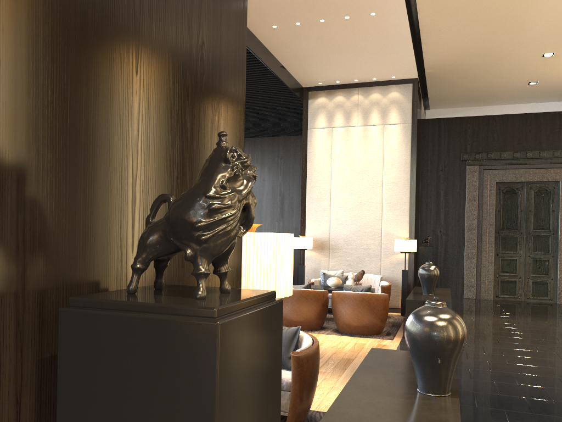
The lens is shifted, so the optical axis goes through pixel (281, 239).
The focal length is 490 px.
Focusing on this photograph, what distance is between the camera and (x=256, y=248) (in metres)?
1.50

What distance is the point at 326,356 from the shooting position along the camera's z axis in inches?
213

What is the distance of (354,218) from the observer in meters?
8.98

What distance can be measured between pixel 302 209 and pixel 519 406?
19.5 ft

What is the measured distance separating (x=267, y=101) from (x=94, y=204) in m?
9.04

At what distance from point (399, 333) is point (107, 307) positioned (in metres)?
6.59

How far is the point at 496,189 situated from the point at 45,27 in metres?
11.7

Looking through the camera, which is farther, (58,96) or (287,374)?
(287,374)

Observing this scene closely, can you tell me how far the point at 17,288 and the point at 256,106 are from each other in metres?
9.59

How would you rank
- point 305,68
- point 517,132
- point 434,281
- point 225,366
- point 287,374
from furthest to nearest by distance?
point 517,132, point 305,68, point 434,281, point 287,374, point 225,366

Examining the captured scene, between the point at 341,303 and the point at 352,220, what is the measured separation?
2.76 meters

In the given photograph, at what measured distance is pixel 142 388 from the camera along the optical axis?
2.00 feet

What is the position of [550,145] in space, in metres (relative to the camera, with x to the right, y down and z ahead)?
(5.89, -2.05, 10.61)

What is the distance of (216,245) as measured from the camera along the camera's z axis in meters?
0.67

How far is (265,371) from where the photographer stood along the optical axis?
0.73 meters

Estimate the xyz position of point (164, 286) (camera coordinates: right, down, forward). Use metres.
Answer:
(-0.20, 0.08, 0.82)

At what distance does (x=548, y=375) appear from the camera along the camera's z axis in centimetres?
481

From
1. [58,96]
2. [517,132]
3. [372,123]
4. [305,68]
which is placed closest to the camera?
[58,96]

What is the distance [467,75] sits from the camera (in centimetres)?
900

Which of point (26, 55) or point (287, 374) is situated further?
point (287, 374)

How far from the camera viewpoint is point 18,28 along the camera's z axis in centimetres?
64

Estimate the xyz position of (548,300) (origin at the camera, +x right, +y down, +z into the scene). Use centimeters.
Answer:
(592, 134, 1076)

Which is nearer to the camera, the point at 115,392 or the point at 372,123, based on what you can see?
the point at 115,392
